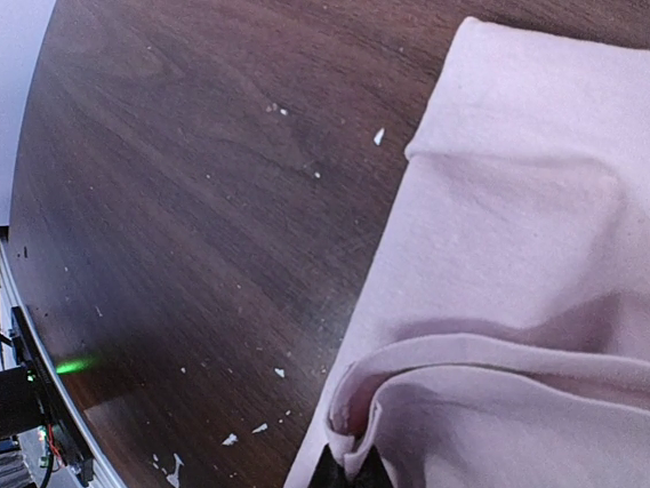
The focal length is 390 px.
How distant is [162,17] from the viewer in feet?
0.498

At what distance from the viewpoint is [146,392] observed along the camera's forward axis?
0.587ft

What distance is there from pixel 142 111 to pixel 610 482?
0.219m

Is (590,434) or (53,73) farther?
(53,73)

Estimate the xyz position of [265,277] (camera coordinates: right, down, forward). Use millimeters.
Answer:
(-19, 11, 125)

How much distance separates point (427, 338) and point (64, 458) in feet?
1.306

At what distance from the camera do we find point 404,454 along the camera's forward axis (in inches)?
3.77

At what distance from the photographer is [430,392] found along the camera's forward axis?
0.088 metres

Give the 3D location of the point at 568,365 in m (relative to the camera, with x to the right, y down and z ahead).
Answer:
(0.053, 0.026, 0.070)

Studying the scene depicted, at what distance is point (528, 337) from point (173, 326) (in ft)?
0.453

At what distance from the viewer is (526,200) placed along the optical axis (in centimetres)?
7.9

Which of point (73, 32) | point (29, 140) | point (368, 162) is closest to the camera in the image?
point (368, 162)

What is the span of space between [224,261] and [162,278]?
4.2 cm

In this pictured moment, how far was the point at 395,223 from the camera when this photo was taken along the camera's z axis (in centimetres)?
9.8

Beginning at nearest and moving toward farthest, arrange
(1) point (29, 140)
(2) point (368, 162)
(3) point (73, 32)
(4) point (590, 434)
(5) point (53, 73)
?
(4) point (590, 434) < (2) point (368, 162) < (3) point (73, 32) < (5) point (53, 73) < (1) point (29, 140)

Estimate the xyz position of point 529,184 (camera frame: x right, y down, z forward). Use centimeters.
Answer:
(4.6, -1.4, 7.8)

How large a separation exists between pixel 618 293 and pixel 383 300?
5.9cm

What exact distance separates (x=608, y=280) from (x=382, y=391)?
5.9 cm

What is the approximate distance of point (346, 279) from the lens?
0.356 ft

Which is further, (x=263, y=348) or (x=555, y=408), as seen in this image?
(x=263, y=348)

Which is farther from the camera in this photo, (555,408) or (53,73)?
(53,73)

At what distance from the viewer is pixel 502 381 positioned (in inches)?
3.05

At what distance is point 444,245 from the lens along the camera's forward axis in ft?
0.298
